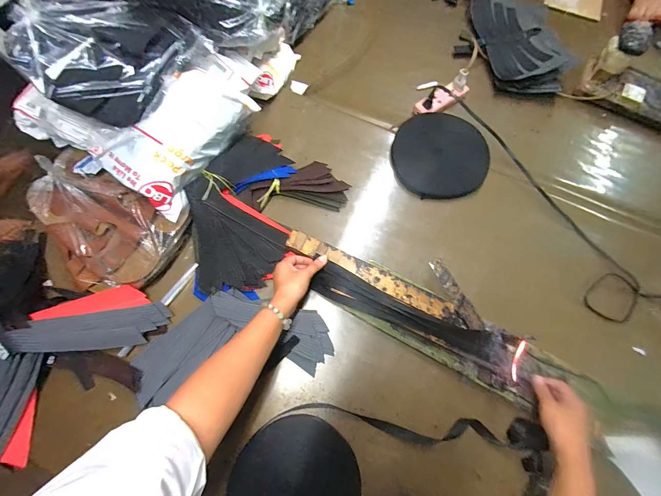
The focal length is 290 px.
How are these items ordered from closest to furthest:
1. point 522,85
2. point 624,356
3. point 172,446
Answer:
1. point 172,446
2. point 624,356
3. point 522,85

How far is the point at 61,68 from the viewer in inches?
17.68

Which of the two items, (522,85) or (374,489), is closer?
(374,489)

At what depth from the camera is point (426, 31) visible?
0.828 m

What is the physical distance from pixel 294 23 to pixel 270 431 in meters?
0.884

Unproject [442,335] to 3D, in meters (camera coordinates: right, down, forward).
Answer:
(0.193, 0.150, 0.505)

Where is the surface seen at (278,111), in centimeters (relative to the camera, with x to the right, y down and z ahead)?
(-12.3, -32.2, 69.2)

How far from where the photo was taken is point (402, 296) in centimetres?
52.1

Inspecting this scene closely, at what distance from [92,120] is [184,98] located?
143 millimetres

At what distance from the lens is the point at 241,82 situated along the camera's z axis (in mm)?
573

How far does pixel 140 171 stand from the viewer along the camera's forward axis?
48.5 centimetres

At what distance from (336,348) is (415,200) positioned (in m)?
0.356

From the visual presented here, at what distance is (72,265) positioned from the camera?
530 mm

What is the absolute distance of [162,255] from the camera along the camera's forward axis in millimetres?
523

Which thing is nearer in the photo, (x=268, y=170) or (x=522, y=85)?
(x=268, y=170)

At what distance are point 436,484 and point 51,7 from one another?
99.6 centimetres

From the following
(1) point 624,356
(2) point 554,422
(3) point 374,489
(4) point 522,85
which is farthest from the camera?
(4) point 522,85

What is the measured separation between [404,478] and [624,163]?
88.2cm

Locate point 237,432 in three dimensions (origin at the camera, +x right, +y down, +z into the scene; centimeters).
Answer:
(-15.3, 30.5, 48.4)

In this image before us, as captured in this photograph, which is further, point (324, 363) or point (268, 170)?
point (268, 170)

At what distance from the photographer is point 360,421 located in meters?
0.501

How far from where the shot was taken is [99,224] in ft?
1.685

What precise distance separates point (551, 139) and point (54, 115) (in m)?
1.068
